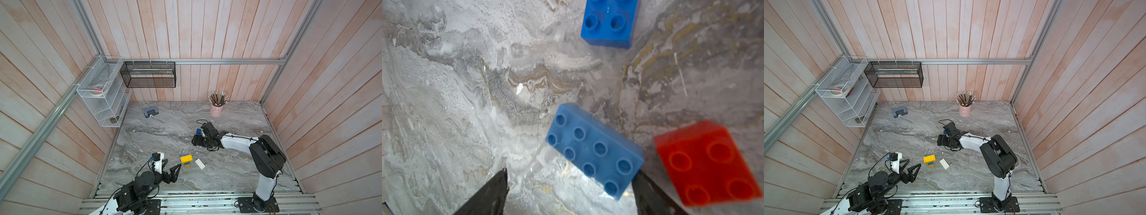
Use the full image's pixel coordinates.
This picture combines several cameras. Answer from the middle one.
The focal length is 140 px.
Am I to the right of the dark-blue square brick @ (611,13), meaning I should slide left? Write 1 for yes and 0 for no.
0
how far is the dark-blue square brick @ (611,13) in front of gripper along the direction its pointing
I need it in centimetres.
Around 3.8 cm.
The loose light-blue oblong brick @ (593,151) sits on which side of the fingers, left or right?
Right.
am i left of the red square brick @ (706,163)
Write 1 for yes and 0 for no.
1
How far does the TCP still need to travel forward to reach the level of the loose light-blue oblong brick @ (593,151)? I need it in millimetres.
Around 8 mm.
